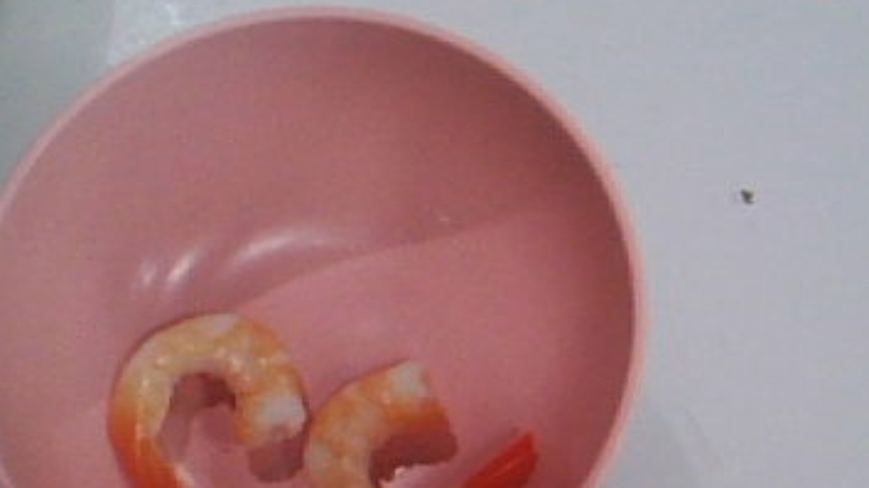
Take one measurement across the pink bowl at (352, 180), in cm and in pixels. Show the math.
Actual size ≈ 13.1 cm
Opposite edges: (6, 187), (604, 461)
Size in the image = sqrt((604 - 6)^2 + (461 - 187)^2) = 658 px
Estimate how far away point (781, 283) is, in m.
0.291
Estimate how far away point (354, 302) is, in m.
0.285
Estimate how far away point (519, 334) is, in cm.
27.0
